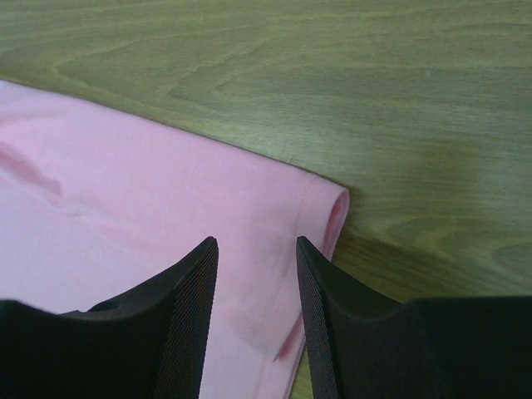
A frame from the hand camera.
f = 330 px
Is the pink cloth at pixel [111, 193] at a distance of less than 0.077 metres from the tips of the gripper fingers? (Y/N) N.
